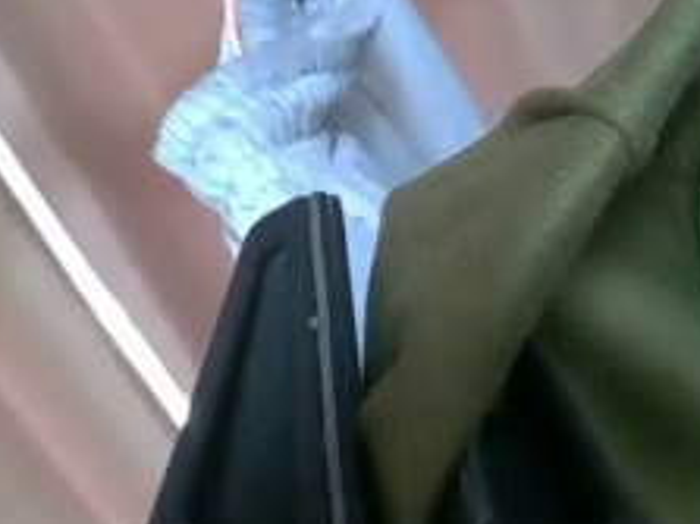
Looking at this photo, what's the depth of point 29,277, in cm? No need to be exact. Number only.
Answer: 71
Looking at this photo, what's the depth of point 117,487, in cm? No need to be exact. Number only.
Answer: 85
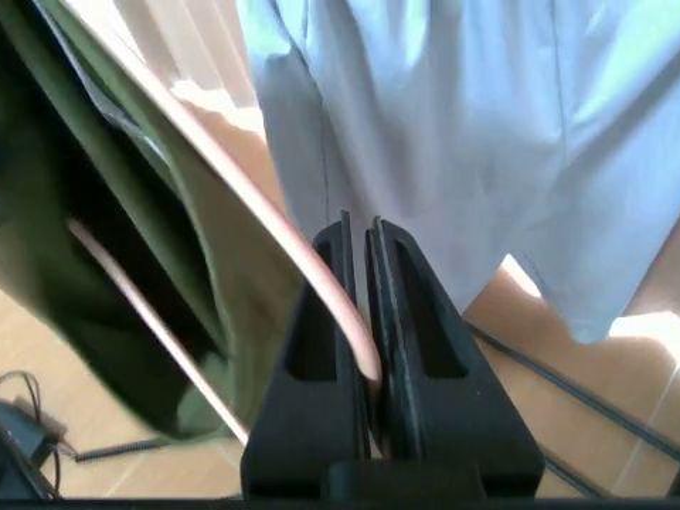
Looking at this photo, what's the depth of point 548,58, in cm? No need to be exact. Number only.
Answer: 42
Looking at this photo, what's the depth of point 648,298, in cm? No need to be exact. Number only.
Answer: 98
